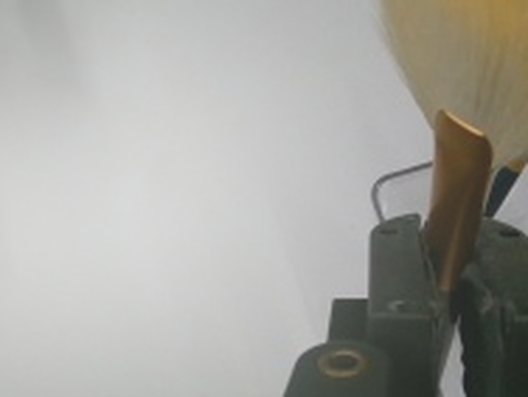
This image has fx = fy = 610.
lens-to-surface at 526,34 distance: 3 inches
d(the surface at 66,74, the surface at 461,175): 13 inches
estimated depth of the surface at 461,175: 3 inches
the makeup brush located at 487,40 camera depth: 3 inches
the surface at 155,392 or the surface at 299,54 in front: the surface at 155,392
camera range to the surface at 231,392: 11 inches
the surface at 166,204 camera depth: 13 inches
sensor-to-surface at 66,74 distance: 15 inches
